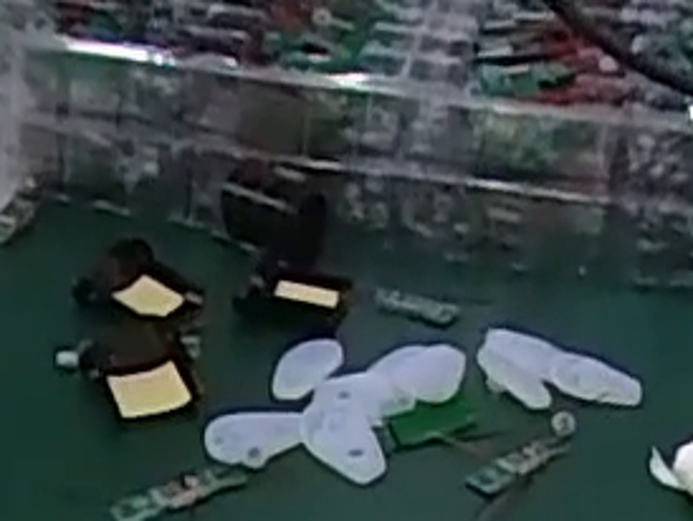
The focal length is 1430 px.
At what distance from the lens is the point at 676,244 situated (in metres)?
0.61

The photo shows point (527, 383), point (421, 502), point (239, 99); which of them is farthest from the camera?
point (239, 99)

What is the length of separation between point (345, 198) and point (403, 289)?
60 mm

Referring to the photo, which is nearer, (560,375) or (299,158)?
(560,375)

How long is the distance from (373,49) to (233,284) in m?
0.15

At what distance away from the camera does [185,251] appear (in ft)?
1.97

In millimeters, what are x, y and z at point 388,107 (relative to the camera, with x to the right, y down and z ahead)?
(18, -67, 630)

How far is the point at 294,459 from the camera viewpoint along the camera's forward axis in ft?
1.60

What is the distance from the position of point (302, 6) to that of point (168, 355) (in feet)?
0.78

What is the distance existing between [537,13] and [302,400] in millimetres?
301

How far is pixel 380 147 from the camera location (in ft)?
2.15

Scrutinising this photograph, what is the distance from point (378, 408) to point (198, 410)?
0.06m

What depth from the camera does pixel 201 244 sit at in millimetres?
611

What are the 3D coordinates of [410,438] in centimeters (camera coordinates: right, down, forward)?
(2.3, 6.3, 50.4)

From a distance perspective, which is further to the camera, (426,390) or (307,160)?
(307,160)

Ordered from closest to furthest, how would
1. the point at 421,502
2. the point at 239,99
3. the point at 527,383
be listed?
the point at 421,502 → the point at 527,383 → the point at 239,99

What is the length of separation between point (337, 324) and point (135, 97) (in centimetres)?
14.6

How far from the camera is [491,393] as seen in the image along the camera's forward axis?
52.7 centimetres

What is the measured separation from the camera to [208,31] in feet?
2.14

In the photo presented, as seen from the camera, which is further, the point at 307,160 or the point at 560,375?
the point at 307,160

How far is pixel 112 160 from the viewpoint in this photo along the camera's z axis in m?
0.65

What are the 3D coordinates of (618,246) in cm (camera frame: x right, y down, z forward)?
(11.9, -0.6, 61.9)

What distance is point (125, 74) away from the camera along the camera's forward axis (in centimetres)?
61.6
